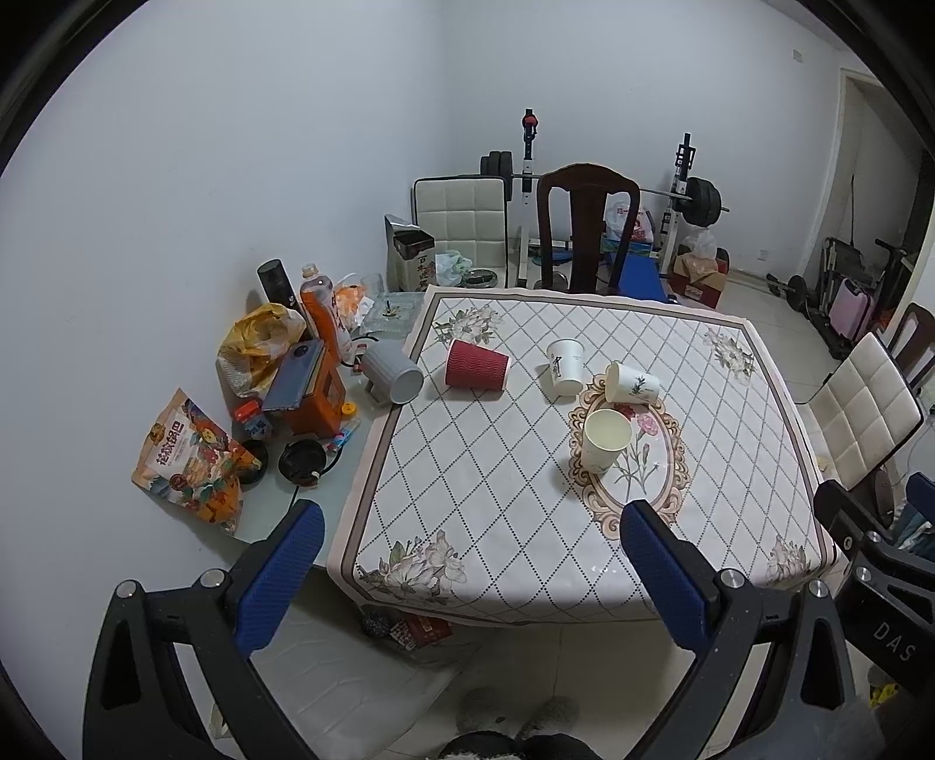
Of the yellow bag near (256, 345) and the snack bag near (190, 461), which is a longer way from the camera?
the yellow bag
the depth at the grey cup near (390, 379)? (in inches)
approximately 24.1in
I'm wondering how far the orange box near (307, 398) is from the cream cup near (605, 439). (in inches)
approximately 18.4in
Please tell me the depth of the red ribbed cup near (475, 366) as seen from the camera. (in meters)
approximately 0.626m
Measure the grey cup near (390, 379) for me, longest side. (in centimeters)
approximately 13.3cm
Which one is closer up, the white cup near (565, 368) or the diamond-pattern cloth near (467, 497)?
the diamond-pattern cloth
